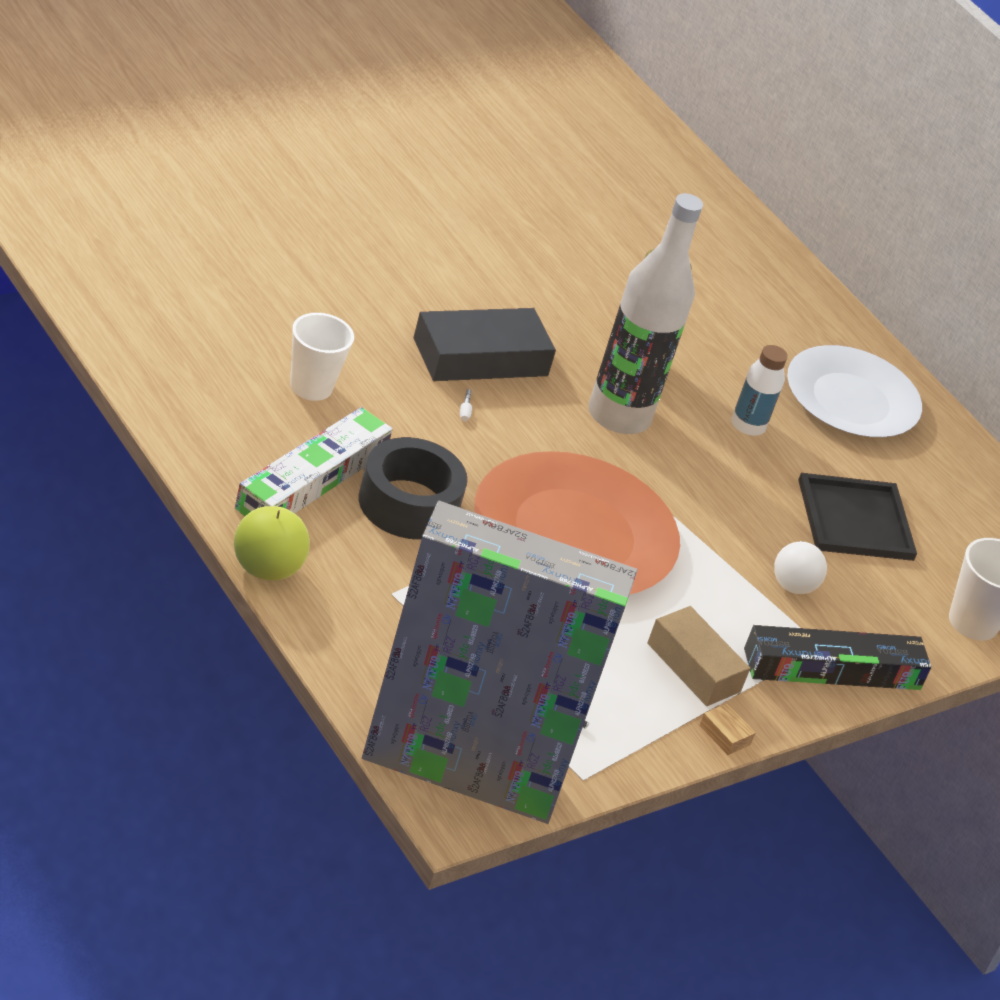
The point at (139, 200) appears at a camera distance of 3.1 meters.
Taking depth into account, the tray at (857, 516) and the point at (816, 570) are 0.2 meters apart.
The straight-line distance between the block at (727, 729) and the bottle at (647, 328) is 0.5 meters.
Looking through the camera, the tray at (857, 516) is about 2.9 meters away.
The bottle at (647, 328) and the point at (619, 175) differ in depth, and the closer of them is the bottle at (647, 328).
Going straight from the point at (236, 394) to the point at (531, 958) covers 0.8 meters.
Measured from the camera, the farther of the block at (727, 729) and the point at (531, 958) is the point at (531, 958).
